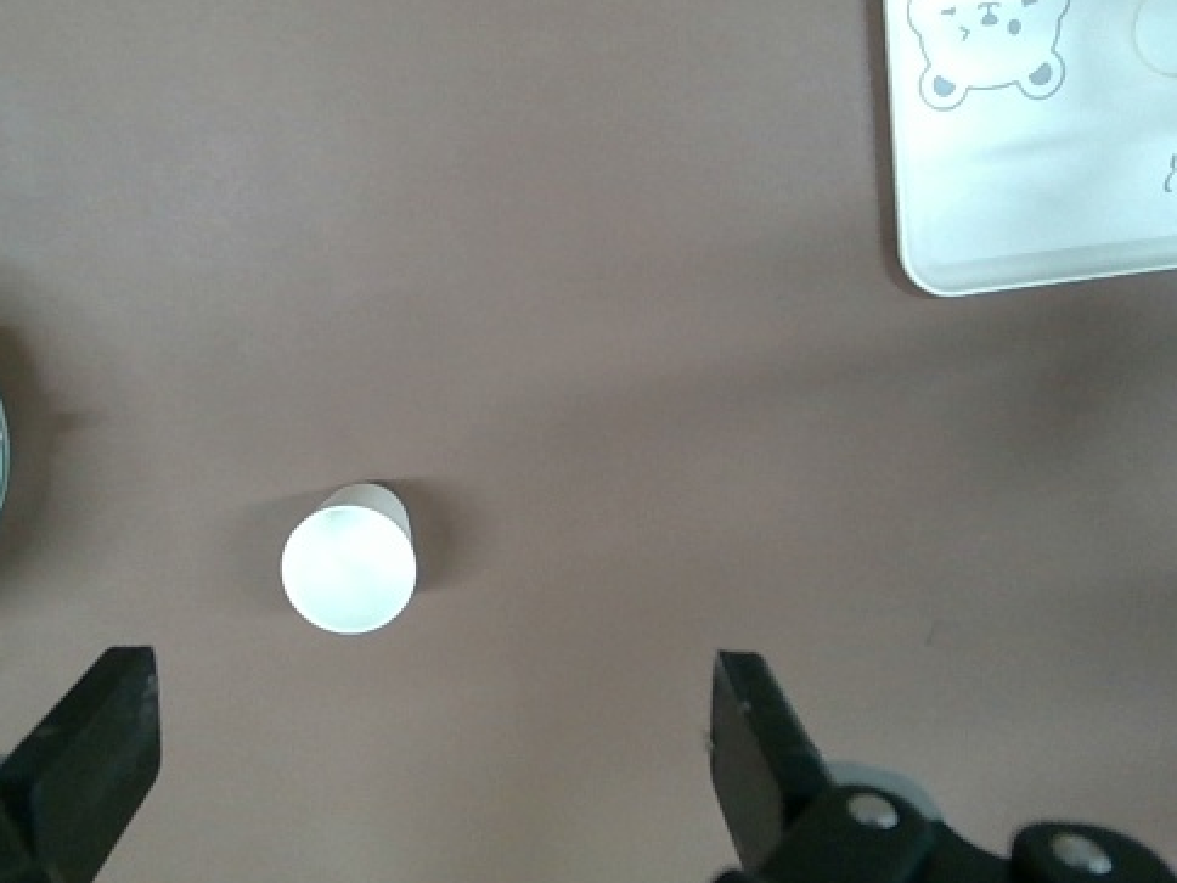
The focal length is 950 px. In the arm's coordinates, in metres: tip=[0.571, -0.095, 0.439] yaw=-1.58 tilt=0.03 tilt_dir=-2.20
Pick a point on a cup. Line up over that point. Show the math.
Cup: pixel (348, 560)
Going straight down, the gripper lands at: (462, 370)
Offset right in the image: about -0.064 m
Offset up in the image: about -0.095 m
Image right, in the arm's axes = (cos(yaw), sin(yaw)) = (cos(-1.58), sin(-1.58)) = (-0.009, -1.000)
Image up, in the arm's axes = (-sin(yaw), cos(yaw)) = (1.000, -0.009)
Move = offset right * image right + offset up * image up = -0.064 * (-0.009, -1.000) + (-0.095) * (1.000, -0.009) = (-0.094, 0.065) m
Target = tip + move = (0.571, -0.095) + (-0.094, 0.065) = (0.477, -0.030) m
Distance to move = sqrt((-0.094)^2 + 0.065^2) = 0.114 m
Lined up before the move (within 0.02 m)? 0.114 >= 0.02, so no
